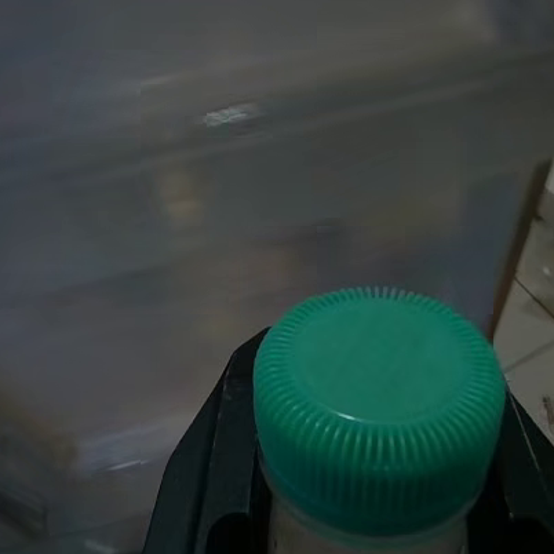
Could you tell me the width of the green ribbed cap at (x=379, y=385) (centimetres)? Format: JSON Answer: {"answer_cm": 3}
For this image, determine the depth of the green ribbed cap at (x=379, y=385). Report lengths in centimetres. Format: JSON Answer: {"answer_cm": 6}
